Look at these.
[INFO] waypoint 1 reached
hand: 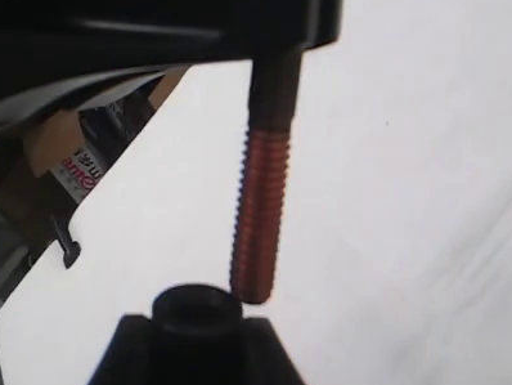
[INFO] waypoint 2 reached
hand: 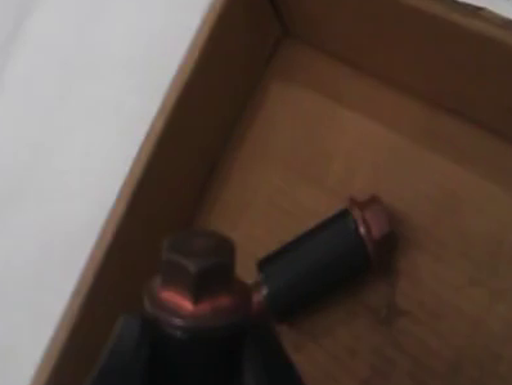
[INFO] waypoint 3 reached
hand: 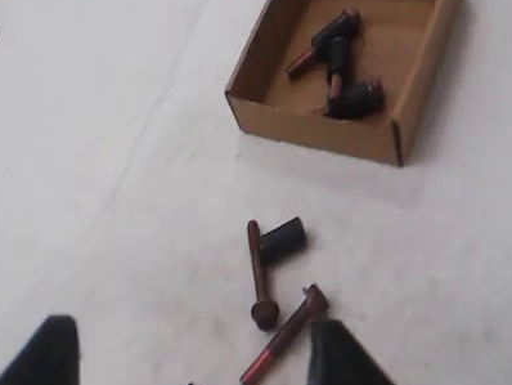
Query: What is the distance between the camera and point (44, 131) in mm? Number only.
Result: 572
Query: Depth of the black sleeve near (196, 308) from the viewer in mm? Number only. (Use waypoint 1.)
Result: 112
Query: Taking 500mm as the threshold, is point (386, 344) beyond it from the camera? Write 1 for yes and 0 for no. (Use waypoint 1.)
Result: 0
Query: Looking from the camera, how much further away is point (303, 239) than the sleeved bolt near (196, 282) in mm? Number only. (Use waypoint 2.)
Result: 104
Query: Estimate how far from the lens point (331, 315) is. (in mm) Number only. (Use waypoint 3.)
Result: 378
